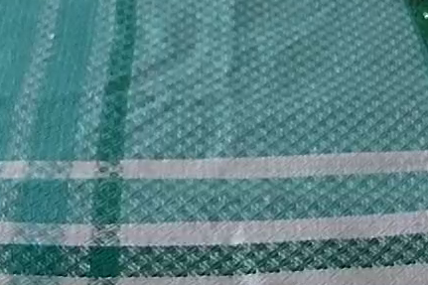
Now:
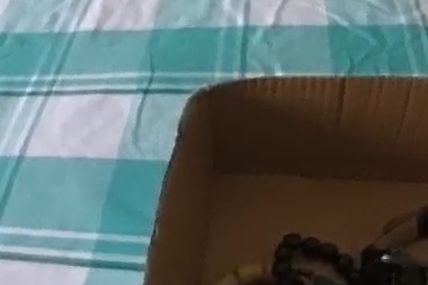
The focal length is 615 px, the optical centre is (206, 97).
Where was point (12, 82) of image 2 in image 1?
out of view
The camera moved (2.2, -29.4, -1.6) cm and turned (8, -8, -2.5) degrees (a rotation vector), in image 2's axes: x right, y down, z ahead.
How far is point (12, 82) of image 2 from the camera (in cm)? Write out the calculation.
In image 1: out of view, so can't triangulate
Depth ~ 55.3 cm
